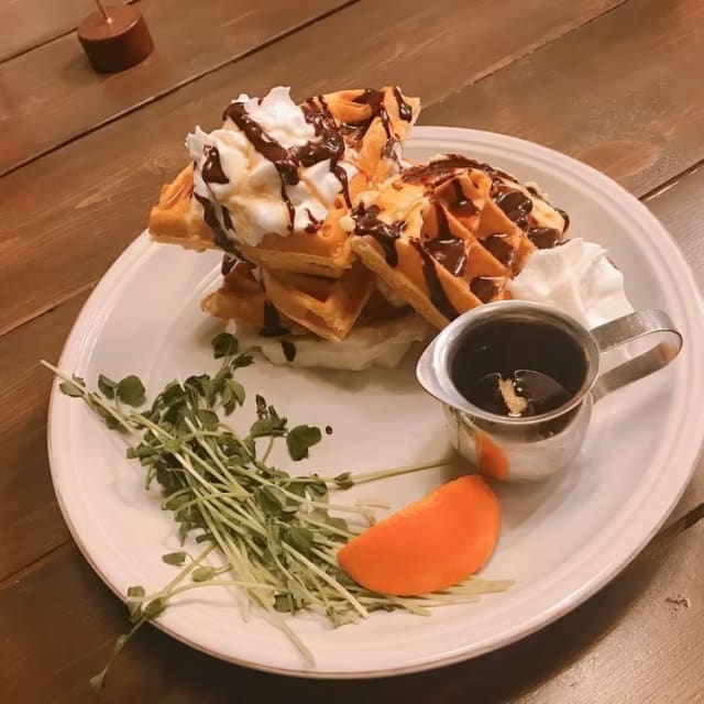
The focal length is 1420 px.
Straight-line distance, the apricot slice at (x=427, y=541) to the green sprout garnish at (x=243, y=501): 8 cm.
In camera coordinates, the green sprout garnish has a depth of 53 cm.
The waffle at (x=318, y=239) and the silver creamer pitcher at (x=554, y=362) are 10 cm apart.
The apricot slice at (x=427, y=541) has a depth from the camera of 50 cm.
